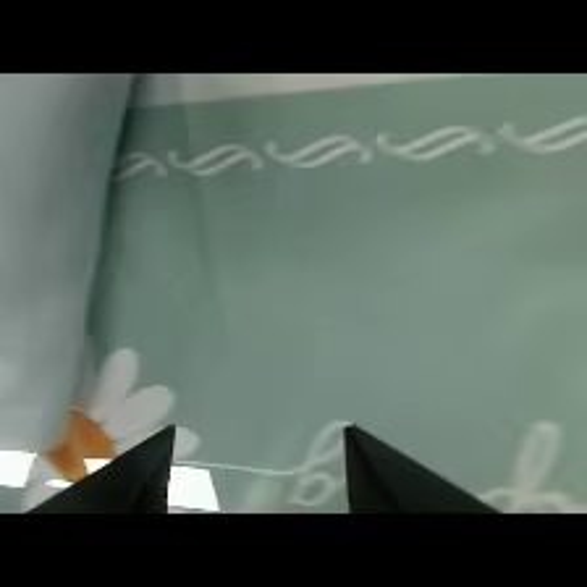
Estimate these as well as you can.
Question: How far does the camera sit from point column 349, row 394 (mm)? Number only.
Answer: 208

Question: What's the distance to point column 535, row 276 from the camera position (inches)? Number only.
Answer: 7.1

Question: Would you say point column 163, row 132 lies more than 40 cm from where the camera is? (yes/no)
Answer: no

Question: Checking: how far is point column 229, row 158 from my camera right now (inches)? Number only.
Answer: 7.8

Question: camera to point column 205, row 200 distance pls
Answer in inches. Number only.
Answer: 8.1

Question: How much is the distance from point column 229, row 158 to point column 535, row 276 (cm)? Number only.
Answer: 10.3

